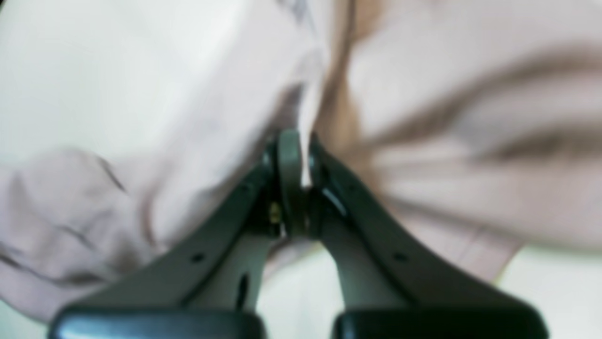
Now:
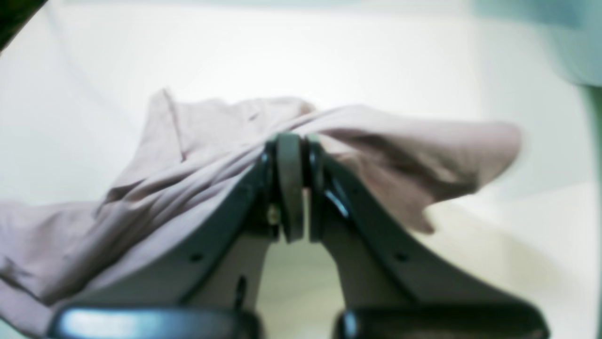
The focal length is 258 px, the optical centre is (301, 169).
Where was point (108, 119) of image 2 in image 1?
[129, 56]
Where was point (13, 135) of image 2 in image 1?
[24, 82]
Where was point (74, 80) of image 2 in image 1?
out of view
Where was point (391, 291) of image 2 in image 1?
on the gripper
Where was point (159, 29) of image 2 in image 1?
out of view
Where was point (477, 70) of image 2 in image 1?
out of view
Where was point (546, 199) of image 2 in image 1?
out of view
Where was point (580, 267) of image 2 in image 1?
out of view
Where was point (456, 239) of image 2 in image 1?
out of view
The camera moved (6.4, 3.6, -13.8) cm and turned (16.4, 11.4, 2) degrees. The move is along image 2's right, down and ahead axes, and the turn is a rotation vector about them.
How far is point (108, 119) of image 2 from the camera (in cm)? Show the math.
In image 1: (129, 56)
Lens distortion: small
Corrected for the turn = (129, 56) rotated by (-16.4, -11.4, -2) degrees = (59, 132)
Shift in x = 59 − 108 = -49 px
Pixels from centre = 59 − 301 = -242 px
Depth = (focal length × move right − pixels from centre × move ahead) ÷ shift = (258 × 6.4 − (-242) × (-13.8)) ÷ (-49) = (1651.2 − 3339.6) ÷ (-49) = -1688.4 ÷ (-49) = 34.5 cm
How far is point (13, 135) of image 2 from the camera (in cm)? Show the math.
In image 1: (24, 82)
Lens distortion: too large to triangulate
Estimated depth ≈ 34.8 cm
